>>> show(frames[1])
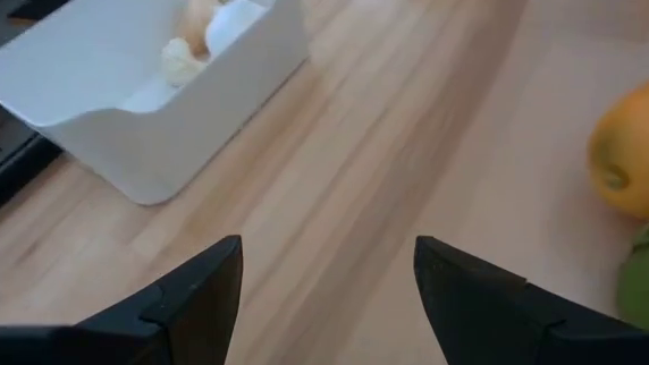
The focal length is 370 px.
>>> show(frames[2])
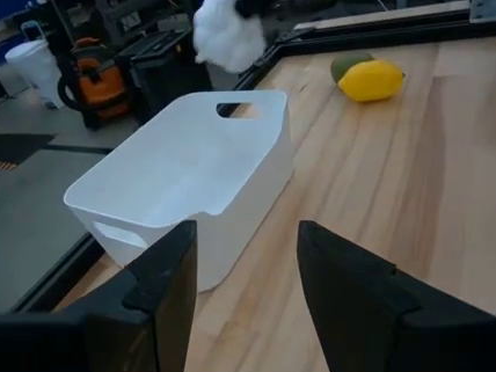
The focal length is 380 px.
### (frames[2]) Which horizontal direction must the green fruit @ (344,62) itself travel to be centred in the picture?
left

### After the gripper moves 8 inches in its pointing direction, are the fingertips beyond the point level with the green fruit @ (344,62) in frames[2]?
no

